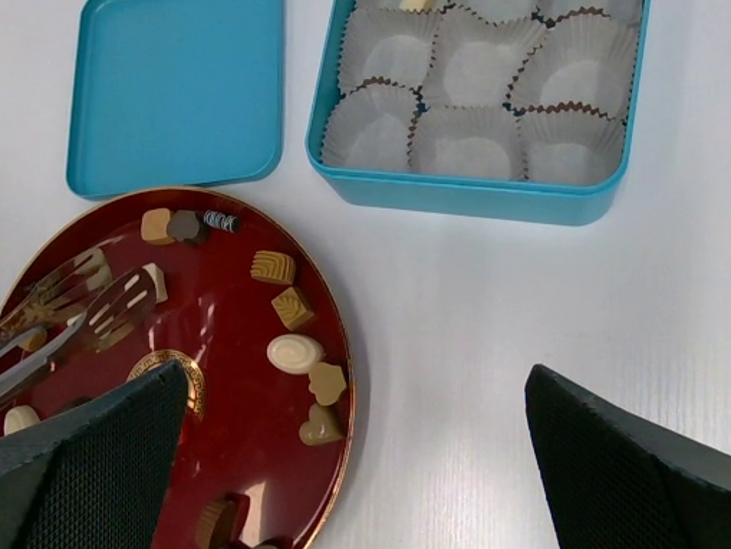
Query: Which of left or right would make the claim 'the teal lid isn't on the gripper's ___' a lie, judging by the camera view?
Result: left
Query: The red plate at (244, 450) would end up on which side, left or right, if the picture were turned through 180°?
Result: right
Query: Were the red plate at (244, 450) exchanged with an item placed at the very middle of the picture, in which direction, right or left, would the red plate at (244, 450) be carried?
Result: right
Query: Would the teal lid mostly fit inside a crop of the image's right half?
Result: no
